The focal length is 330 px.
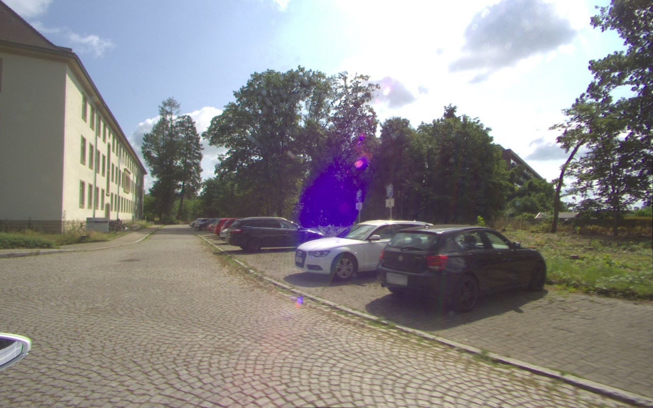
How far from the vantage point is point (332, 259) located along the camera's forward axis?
8.32 m

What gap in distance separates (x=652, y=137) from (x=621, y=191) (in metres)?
6.22

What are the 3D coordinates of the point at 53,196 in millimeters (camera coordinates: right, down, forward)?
(-18772, -906, 22893)

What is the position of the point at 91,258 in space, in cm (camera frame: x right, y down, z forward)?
(-846, 167, 1199)

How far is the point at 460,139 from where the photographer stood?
4449cm

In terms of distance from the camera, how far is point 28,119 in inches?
881

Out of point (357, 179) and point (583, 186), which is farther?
point (357, 179)

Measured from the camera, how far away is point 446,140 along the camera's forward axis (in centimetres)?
4578

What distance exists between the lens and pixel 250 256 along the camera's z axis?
13558mm

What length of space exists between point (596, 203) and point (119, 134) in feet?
180

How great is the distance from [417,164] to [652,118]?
2592cm

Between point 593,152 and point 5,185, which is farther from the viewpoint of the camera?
point 593,152

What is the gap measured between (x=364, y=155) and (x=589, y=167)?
32057 millimetres

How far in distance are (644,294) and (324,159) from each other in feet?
123

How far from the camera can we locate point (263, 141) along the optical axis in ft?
159

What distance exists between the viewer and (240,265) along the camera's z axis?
420 inches

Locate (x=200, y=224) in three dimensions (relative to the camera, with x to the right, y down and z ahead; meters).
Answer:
(-15.24, 1.72, 40.38)

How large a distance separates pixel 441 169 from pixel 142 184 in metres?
64.1

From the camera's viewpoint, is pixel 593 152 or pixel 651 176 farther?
pixel 593 152

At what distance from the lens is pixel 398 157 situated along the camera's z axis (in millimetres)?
60423

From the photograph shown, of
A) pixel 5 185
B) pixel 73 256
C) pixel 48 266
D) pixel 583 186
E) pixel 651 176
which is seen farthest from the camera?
pixel 583 186

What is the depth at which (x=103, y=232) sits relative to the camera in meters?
25.4

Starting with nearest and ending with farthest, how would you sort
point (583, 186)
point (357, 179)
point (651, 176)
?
point (651, 176) → point (583, 186) → point (357, 179)
